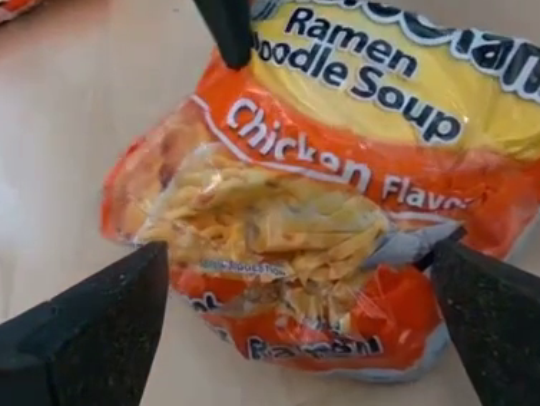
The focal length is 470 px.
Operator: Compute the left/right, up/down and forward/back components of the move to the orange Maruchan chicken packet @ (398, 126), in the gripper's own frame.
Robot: Right 2.0 cm, up 3.1 cm, forward 1.0 cm
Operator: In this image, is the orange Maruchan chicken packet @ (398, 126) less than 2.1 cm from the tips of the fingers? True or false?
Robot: False
